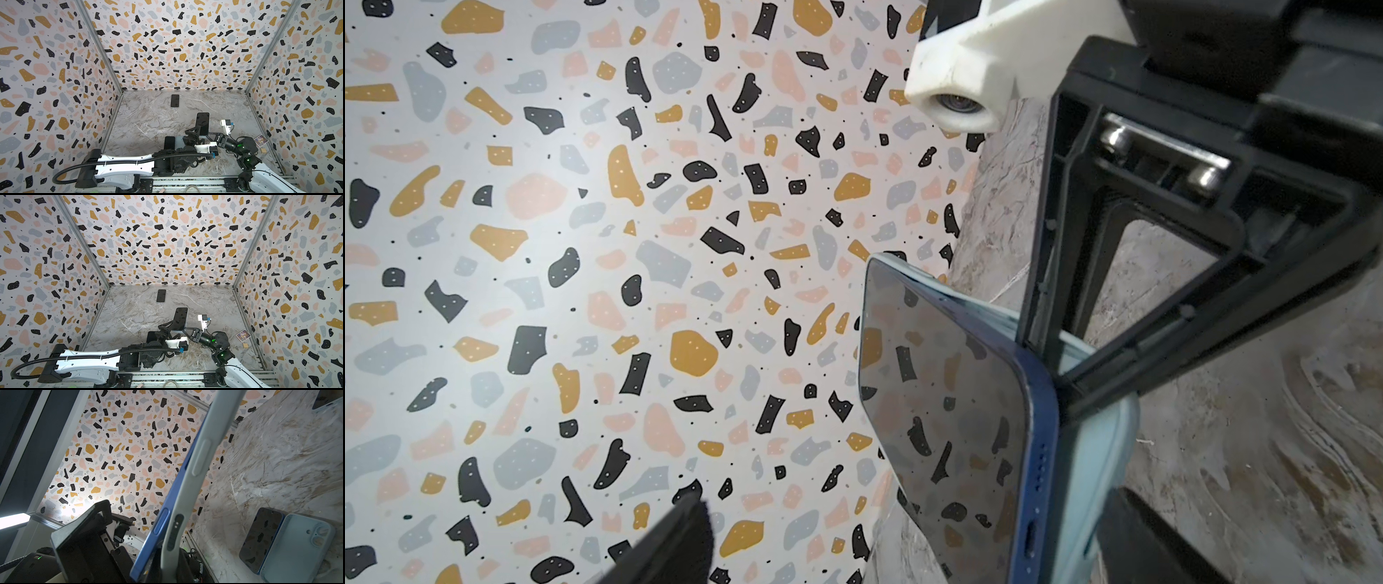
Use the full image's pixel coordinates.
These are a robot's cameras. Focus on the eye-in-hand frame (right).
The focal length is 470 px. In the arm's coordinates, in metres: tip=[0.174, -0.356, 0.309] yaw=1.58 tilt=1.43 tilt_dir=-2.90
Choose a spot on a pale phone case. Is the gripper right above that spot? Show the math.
Pale phone case: pixel (1091, 467)
Spot straight below the gripper: (1030, 560)
Gap right in the picture ≈ 0.018 m
Gap up in the picture ≈ 0.015 m
Picture right, in the arm's axes = (cos(yaw), sin(yaw)) = (cos(1.58), sin(1.58)) = (-0.009, 1.000)
Picture up, in the arm's axes = (-sin(yaw), cos(yaw)) = (-1.000, -0.009)
Move = gap right × picture right + gap up × picture up = 0.018 × (-0.009, 1.000) + 0.015 × (-1.000, -0.009) = (-0.015, 0.018) m
Target = tip + move = (0.174, -0.356) + (-0.015, 0.018) = (0.159, -0.338) m
Length of the move = √((-0.015)² + 0.018²) = 0.023 m
Lined up (within 0.02 m)? 0.023 ≥ 0.02, so no
